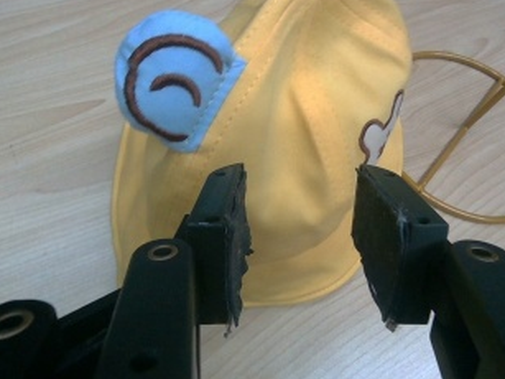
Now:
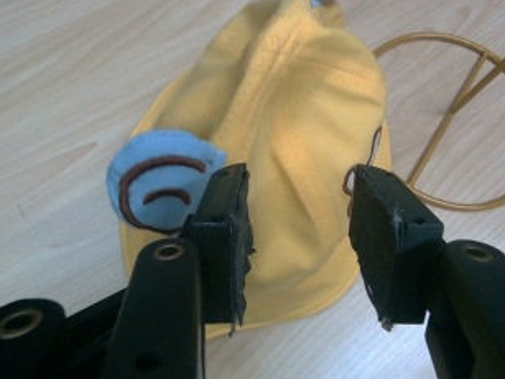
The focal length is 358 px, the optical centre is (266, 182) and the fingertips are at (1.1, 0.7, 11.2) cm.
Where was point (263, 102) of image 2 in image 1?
[290, 23]
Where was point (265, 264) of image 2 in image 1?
[266, 210]
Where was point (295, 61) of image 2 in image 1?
out of view
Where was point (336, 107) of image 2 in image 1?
[360, 60]
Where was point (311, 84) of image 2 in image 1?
[338, 31]
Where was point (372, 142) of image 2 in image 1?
[393, 102]
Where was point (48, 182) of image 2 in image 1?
[48, 129]
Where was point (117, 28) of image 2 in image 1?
[147, 5]
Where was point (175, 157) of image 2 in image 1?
[193, 39]
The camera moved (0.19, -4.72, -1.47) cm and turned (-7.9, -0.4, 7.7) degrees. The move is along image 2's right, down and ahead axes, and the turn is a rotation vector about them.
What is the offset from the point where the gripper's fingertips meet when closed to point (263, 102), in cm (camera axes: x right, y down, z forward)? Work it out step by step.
Match in image 1: (290, 23)
Lens distortion: small
Without the rotation = (290, 23) rotated by (7.9, 0.4, -7.7) degrees = (268, -42)
Parallax in y = -42 - 102 = -144 px
Pixels from centre = -42 - 182 = -224 px
Depth = (focal length · move down - pixels from centre · move ahead) / parallax = (358 · (-4.72) - (-224) · (-1.47)) / (-144) = (-1689.76 - 329.28) / (-144) = -2019.04 / (-144) = 14.0 cm
Right of the camera = (x - centre x) · depth / focal length = (263 - 266) · 14.0 / 358 = -0.1 cm
Down from the camera = (y - centre y) · depth / focal length = (102 - 182) · 14.0 / 358 = -3.1 cm
From the fingertips = (right, down, depth) - fingertips = (-0.1, -3.1, 14.0) - (1.1, 0.7, 11.2) = (-1.2, -3.8, 2.8) cm
Would closing now pinch that exact spot? no
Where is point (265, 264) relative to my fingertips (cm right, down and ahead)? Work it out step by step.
Match in image 1: (266, 210)
Lens distortion: small
Without the rotation = (266, 210) rotated by (7.9, 0.4, -7.7) degrees = (269, 160)
Parallax in y = 160 - 264 = -104 px
Pixels from centre = 160 - 182 = -22 px
Depth = (focal length · move down - pixels from centre · move ahead) / parallax = (358 · (-4.72) - (-22) · (-1.47)) / (-104) = (-1689.76 - 32.34) / (-104) = -1722.1 / (-104) = 16.6 cm
Right of the camera = (x - centre x) · depth / focal length = (265 - 266) · 16.6 / 358 = 0.0 cm
Down from the camera = (y - centre y) · depth / focal length = (264 - 182) · 16.6 / 358 = 3.8 cm
From the fingertips = (right, down, depth) - fingertips = (0.0, 3.8, 16.6) - (1.1, 0.7, 11.2) = (-1.1, 3.1, 5.4) cm
Would closing now pinch that exact spot? no
